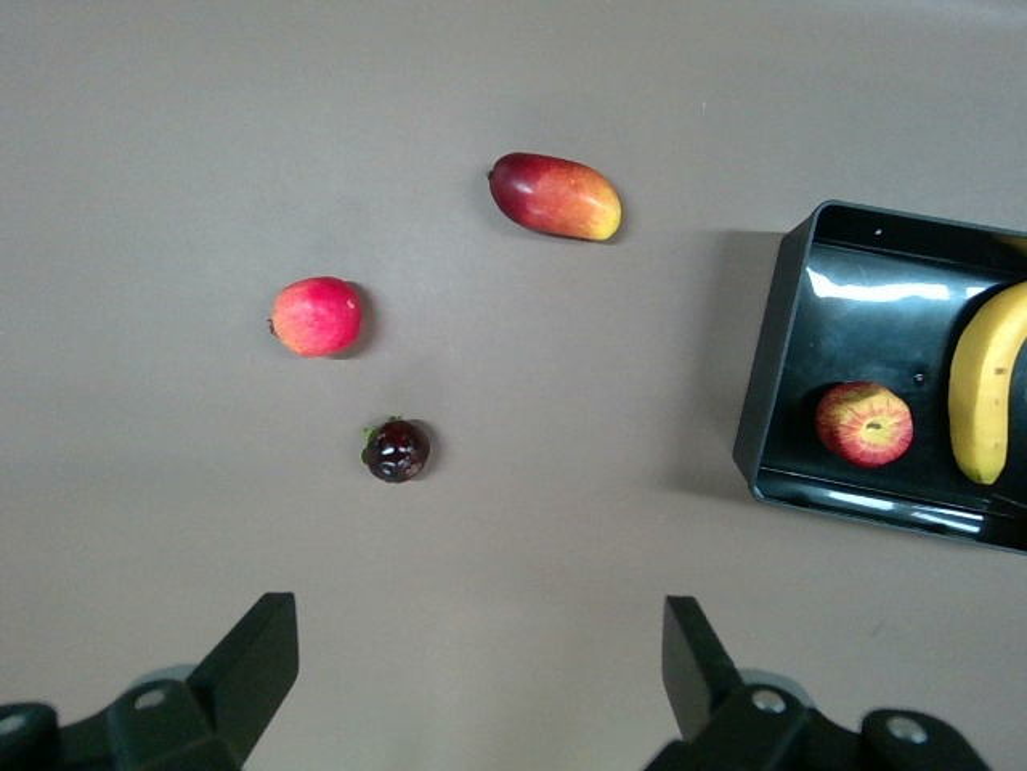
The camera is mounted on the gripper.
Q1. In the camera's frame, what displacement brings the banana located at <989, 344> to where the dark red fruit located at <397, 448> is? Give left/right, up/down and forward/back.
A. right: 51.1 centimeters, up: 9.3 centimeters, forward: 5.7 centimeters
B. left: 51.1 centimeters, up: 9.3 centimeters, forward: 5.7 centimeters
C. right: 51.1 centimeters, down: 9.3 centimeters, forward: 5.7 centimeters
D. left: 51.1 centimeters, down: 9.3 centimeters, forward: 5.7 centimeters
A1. D.

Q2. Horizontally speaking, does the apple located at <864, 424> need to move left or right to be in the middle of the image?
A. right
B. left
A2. B.

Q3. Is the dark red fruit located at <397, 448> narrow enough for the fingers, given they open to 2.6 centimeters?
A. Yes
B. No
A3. B.

